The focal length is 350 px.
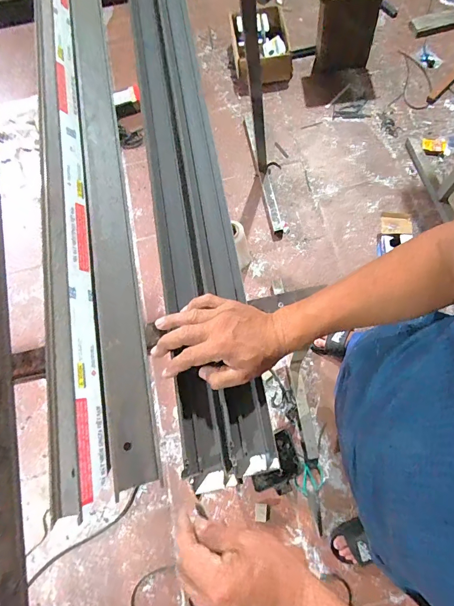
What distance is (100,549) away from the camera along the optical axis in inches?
50.17

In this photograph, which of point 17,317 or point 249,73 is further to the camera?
point 17,317

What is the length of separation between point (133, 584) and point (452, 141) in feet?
6.895

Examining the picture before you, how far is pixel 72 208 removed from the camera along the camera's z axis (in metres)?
0.572

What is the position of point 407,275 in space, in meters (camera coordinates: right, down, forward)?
(0.203, -0.032, 0.375)

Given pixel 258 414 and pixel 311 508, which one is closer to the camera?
pixel 258 414

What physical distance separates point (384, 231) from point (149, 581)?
1433 mm

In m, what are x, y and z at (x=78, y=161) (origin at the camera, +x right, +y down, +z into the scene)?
(-0.245, -0.240, 0.610)

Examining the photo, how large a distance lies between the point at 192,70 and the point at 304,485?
1220 mm

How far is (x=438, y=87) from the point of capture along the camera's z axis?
155.5 centimetres

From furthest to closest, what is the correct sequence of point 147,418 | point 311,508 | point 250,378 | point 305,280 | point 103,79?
1. point 305,280
2. point 311,508
3. point 103,79
4. point 147,418
5. point 250,378

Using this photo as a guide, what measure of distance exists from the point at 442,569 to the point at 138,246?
144.2 cm

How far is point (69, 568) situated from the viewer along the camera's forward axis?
127.7 centimetres

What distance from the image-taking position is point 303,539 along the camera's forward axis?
117.5 cm

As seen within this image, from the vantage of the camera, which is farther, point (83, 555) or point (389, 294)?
point (83, 555)

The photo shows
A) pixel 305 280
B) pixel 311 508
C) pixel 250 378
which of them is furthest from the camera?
pixel 305 280

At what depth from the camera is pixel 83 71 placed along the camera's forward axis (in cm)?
65.7

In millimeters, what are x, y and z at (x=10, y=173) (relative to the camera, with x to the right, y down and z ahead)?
(-972, -598, 1690)

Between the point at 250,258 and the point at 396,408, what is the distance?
1160 millimetres

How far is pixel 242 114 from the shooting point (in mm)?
1597

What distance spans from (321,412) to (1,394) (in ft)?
3.238

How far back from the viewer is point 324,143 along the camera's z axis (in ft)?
5.088

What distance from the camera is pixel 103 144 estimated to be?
23.90 inches
